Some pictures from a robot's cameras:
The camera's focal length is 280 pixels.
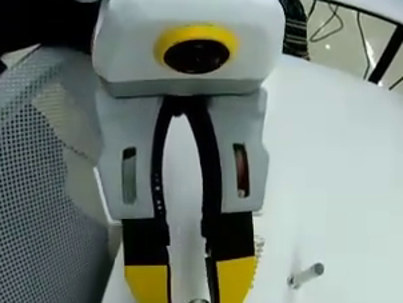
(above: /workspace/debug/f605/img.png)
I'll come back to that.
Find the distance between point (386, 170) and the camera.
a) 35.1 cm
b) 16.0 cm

a)

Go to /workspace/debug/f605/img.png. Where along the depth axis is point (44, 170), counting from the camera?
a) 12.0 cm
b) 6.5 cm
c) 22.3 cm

c)

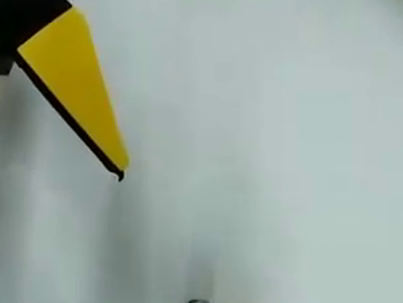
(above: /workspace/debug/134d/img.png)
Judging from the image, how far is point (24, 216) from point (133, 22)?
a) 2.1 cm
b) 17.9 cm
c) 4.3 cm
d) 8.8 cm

b)

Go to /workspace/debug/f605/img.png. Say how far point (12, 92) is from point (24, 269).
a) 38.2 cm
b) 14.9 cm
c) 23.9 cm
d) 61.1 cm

b)

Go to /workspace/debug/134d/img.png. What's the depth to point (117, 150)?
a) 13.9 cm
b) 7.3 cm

b)

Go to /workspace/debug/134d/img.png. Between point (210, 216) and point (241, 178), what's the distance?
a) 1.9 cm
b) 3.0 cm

b)

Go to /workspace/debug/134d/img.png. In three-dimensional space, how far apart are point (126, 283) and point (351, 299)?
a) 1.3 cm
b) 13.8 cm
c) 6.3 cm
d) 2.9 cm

b)

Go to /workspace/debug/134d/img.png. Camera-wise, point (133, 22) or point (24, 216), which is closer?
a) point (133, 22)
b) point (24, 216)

b)

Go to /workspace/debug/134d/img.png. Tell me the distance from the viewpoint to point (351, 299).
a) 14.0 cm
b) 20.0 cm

a)

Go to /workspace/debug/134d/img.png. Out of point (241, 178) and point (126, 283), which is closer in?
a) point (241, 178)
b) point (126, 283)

b)

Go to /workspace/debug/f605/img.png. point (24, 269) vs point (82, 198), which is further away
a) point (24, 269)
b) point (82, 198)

b)

